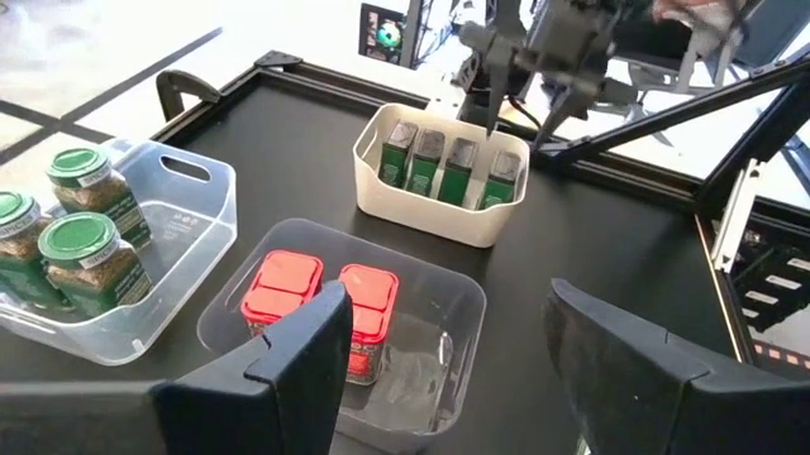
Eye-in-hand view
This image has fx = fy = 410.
**Question:** If the camera image were mistakenly flipped horizontally, would the black lid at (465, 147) appear to the right or left of the gripper?
**Answer:** Left.

**Question:** Hand placement for shoving the black lid away from the gripper: right or left side of it, from the camera's view?
**Answer:** Left.

